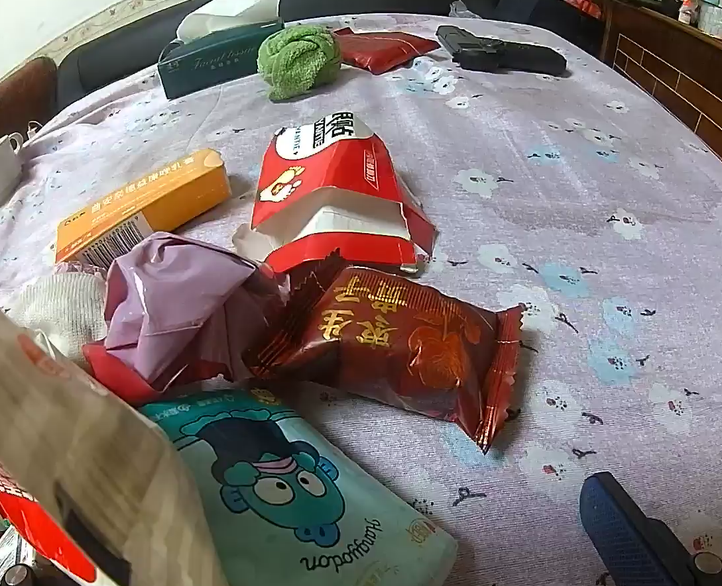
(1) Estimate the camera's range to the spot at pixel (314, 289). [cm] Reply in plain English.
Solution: In this image, the depth of the spot at pixel (314, 289) is roughly 12cm.
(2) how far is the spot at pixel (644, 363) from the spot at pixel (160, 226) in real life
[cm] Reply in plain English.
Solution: In the real scene, the spot at pixel (160, 226) and the spot at pixel (644, 363) are separated by 23cm, point to point.
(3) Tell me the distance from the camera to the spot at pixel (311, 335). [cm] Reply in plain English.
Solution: From the look of it, the spot at pixel (311, 335) is 11cm from the camera.
